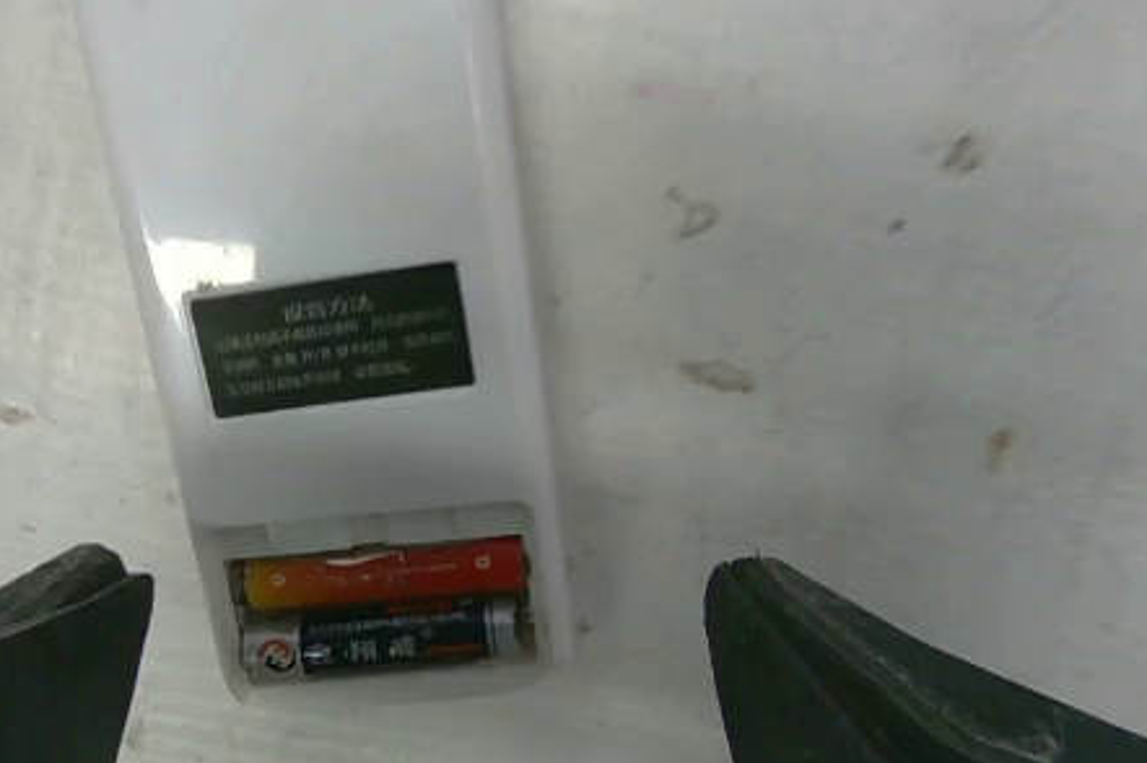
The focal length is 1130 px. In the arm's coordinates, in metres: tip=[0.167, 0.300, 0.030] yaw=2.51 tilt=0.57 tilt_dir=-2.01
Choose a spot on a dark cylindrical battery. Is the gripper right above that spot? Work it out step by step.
Dark cylindrical battery: at (302, 644)
Spot straight below the gripper: (433, 532)
Error right in the picture ≈ -0.019 m
Error up in the picture ≈ -0.019 m
Picture right, in the arm's axes = (cos(yaw), sin(yaw)) = (cos(2.51), sin(2.51)) = (-0.807, 0.590)
Picture up, in the arm's axes = (-sin(yaw), cos(yaw)) = (-0.590, -0.807)
Move = error right * picture right + error up * picture up = -0.019 * (-0.807, 0.590) + (-0.019) * (-0.590, -0.807) = (0.027, 0.004) m
New position = tip + move = (0.167, 0.300) + (0.027, 0.004) = (0.194, 0.304) m
Length of the move = sqrt(0.027^2 + 0.004^2) = 0.027 m
Lined up (within 0.02 m)? 0.027 >= 0.02, so no
